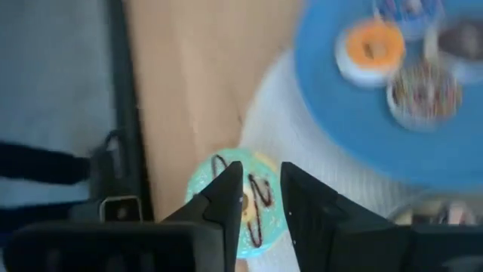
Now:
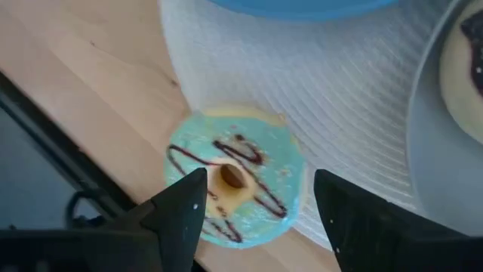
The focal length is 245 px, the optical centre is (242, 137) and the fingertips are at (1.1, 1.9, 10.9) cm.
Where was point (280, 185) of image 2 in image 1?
[269, 226]
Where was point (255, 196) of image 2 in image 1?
[249, 223]
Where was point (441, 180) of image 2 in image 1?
out of view
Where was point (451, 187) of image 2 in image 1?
out of view
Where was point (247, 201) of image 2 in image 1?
[243, 223]
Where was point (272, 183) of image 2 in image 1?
[265, 222]
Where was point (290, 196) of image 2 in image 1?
[269, 237]
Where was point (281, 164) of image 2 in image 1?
[278, 215]
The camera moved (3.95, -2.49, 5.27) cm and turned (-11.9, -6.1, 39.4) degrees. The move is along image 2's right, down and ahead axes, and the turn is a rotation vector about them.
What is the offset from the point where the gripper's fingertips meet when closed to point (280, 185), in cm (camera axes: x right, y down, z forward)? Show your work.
Match in image 1: (269, 226)
Lens distortion: small
Corrected for the turn = (269, 226) rotated by (11.9, 6.1, -39.4) degrees = (326, 132)
Shift in y = 132 − 185 = -53 px
Pixels from centre = 132 − 137 = -5 px
Depth = (focal length × move down − pixels from centre × move ahead) / shift = (245 × (-2.49) − (-5) × 5.27) / (-53) = (-610.05 − (-26.35)) / (-53) = -583.7 / (-53) = 11.0 cm
Right of the camera = (x − centre x) × depth / focal length = (280 − 242) × 11.0 / 245 = 1.7 cm
Down from the camera = (y − centre y) × depth / focal length = (185 − 137) × 11.0 / 245 = 2.2 cm
Offset = (right, down, depth) − fingertips = (1.7, 2.2, 11.0) − (1.1, 1.9, 10.9) = (0.6, 0.3, 0.1) cm
Would the fingertips close on that exact spot? yes
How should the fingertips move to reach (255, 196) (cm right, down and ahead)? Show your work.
Match in image 1: (249, 223)
Lens distortion: small
Corrected for the turn = (249, 223) rotated by (11.9, 6.1, -39.4) degrees = (308, 142)
Shift in y = 142 − 196 = -54 px
Pixels from centre = 142 − 137 = 5 px
Depth = (focal length × move down − pixels from centre × move ahead) / shift = (245 × (-2.49) − 5 × 5.27) / (-54) = (-610.05 − 26.35) / (-54) = -636.4 / (-54) = 11.8 cm
Right of the camera = (x − centre x) × depth / focal length = (255 − 242) × 11.8 / 245 = 0.6 cm
Down from the camera = (y − centre y) × depth / focal length = (196 − 137) × 11.8 / 245 = 2.8 cm
Offset = (right, down, depth) − fingertips = (0.6, 2.8, 11.8) − (1.1, 1.9, 10.9) = (-0.5, 0.9, 0.9) cm
Would the fingertips close on that exact spot? maybe
